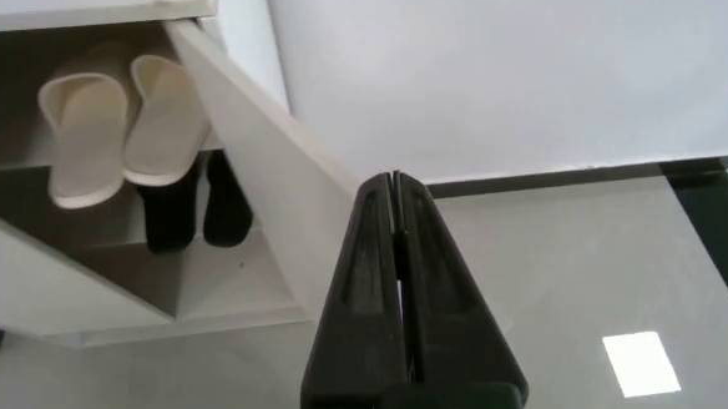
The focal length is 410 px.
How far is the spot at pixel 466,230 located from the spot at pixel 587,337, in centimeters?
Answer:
about 36.5 cm
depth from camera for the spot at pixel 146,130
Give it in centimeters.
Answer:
about 46.5 cm
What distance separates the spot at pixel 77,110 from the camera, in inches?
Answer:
about 18.7 in
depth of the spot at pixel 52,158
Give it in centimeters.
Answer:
about 46.6 cm
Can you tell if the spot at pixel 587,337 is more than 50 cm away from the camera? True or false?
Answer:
true
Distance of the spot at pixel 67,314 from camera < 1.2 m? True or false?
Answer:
true
